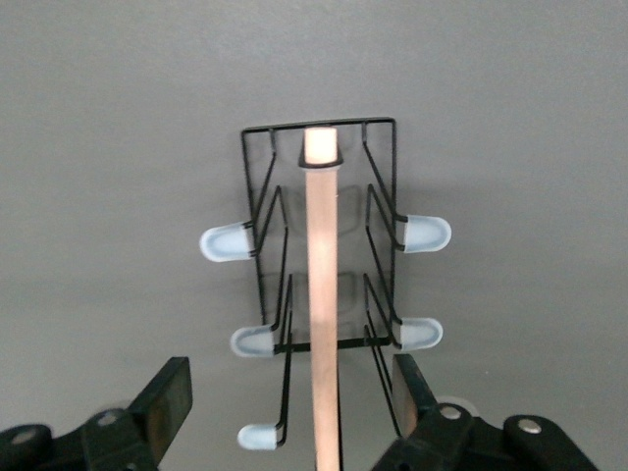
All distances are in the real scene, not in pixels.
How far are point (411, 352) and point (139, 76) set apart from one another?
0.370 m

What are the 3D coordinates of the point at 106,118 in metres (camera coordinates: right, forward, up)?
(-0.179, 0.322, 0.104)

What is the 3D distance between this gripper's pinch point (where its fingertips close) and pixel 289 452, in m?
0.354

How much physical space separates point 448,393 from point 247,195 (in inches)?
12.31

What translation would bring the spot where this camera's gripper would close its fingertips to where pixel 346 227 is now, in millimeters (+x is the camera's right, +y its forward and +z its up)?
(38, 194, 74)

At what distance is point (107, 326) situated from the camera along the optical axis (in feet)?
1.290

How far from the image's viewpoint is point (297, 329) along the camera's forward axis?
15.62 inches

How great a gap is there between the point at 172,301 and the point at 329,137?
29.0 cm

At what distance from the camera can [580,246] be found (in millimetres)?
366

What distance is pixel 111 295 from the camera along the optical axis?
1.249ft

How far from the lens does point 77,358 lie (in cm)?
40.7

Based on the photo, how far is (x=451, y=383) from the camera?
1.386 ft

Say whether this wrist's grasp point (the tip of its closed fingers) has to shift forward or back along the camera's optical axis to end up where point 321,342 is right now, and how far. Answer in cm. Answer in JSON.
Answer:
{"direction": "forward", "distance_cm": 3.2}

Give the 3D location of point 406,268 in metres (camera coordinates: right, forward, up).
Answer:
(0.088, 0.374, -0.028)

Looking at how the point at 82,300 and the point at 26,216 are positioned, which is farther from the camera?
the point at 82,300

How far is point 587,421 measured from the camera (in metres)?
0.442

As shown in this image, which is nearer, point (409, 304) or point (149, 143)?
point (149, 143)

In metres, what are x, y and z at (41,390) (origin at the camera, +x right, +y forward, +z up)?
(-0.308, 0.421, -0.168)

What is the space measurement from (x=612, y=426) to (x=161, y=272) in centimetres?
53.9

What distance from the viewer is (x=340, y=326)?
396mm

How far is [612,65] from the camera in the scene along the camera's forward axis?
1.018ft

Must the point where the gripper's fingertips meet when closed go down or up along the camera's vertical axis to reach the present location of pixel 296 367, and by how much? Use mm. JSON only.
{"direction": "down", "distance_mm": 77}

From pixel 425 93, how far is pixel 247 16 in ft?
0.512

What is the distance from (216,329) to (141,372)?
4.07 inches

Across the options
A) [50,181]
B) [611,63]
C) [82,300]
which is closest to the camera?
[611,63]

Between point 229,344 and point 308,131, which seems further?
point 229,344

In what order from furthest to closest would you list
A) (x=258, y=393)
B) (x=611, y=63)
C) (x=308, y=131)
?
1. (x=258, y=393)
2. (x=611, y=63)
3. (x=308, y=131)
